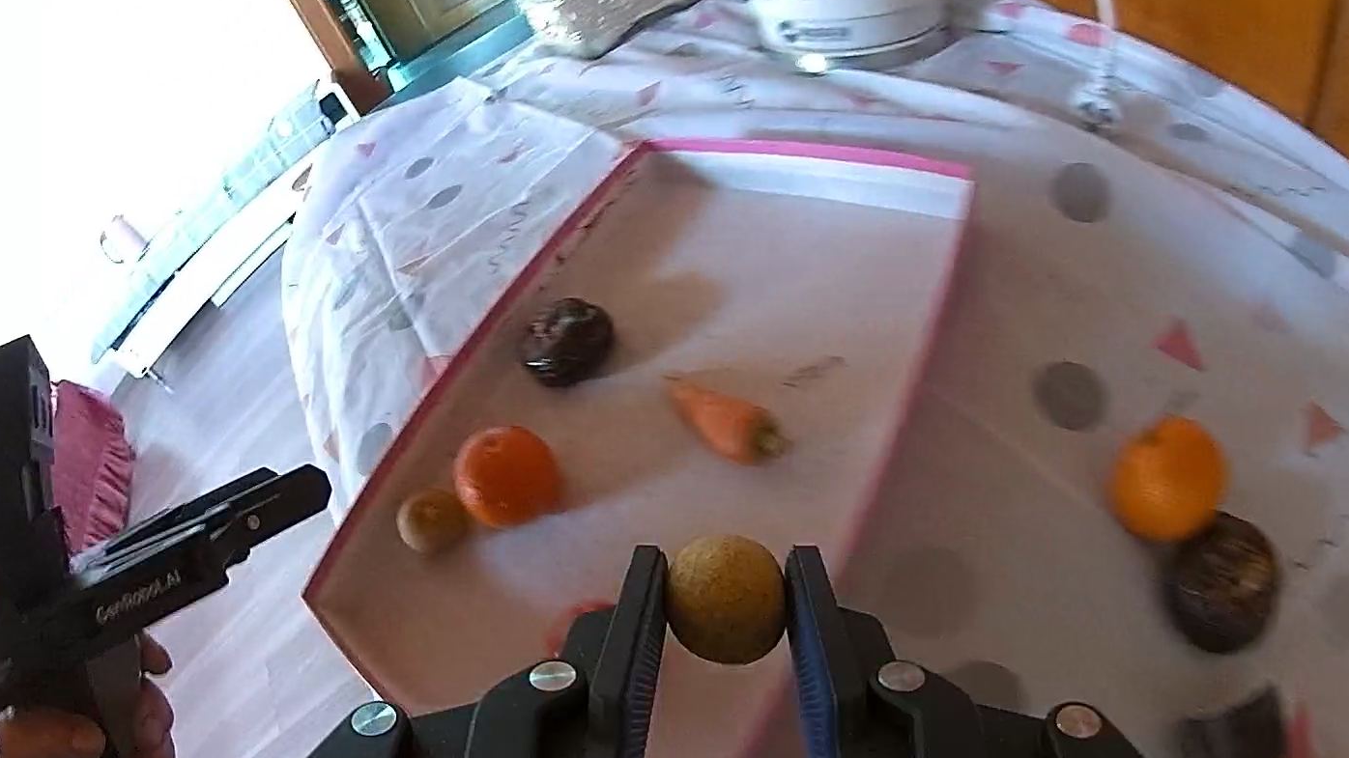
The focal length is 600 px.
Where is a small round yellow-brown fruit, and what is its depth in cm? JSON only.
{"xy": [726, 598], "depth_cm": 10.6}
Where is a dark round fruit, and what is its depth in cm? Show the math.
Location: (569, 342)
Edge pixels: (533, 378), (602, 309)
Span in pixels = sqrt((602 - 533)^2 + (378 - 309)^2) = 98 px
Actual span ≈ 4.2 cm
Depth = focal length * actual span / span in pixels = 600 * 4.2 / 98 = 25.7 cm
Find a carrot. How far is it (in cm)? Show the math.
Location: (729, 419)
Edge pixels: (712, 451), (731, 395)
Span in pixels = sqrt((731 - 712)^2 + (451 - 395)^2) = 59 px
Actual span ≈ 2.1 cm
Depth = focal length * actual span / span in pixels = 600 * 2.1 / 59 = 21.4 cm
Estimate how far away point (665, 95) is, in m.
0.410
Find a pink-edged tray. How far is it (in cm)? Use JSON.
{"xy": [857, 382], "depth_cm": 22.2}
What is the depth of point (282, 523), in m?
0.164
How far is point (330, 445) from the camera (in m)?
0.325
